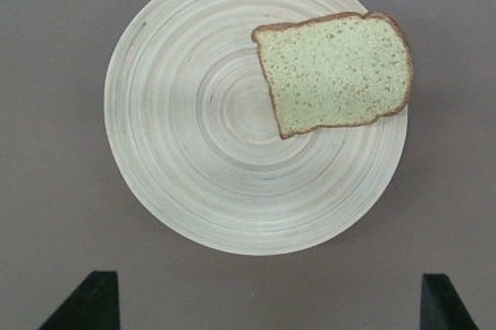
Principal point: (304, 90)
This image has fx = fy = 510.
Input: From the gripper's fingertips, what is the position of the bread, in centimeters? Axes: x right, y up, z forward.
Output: [4.1, 8.1, 32.5]
